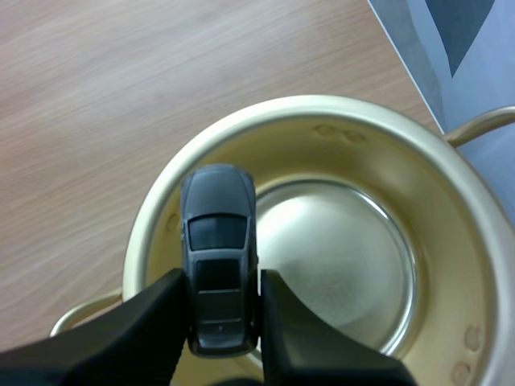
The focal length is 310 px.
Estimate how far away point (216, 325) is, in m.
0.105
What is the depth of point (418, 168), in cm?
13.5
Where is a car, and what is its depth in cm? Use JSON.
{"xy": [218, 233], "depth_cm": 10.5}
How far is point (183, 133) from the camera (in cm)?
23.8
